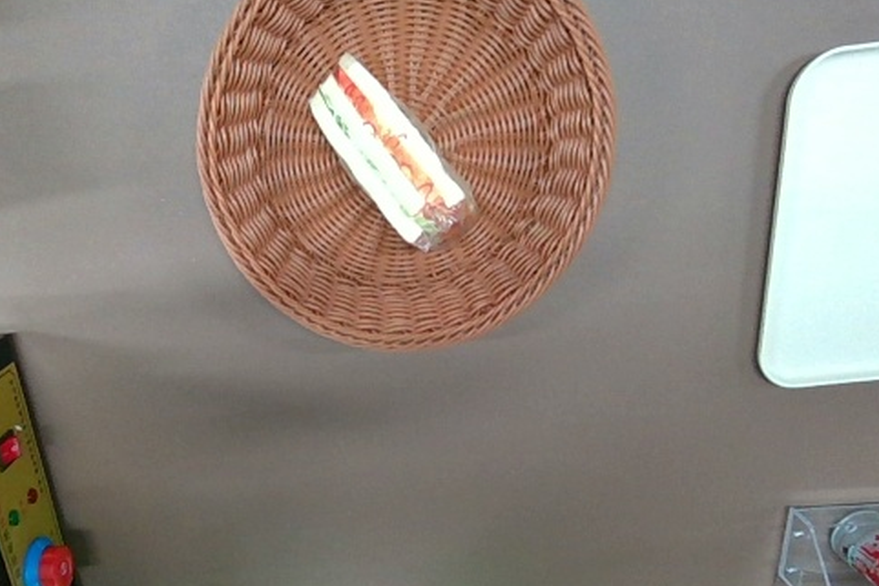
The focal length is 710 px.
Quick check: is the sandwich more than 8 cm wide?
[a] Yes
[b] No
[b] No

in the photo, does the reddish-brown wicker basket seen at column 296, row 261 have to go down or up to get to the sandwich?
[a] down
[b] up
[b] up

Getting the reddish-brown wicker basket seen at column 296, row 261 to the cream tray seen at column 858, row 227 means moving it which way on screen, right or left?
[a] right
[b] left
[a] right

Which horizontal direction does the sandwich take toward the cream tray seen at column 858, row 227 in this image, right or left?
[a] left
[b] right
[b] right

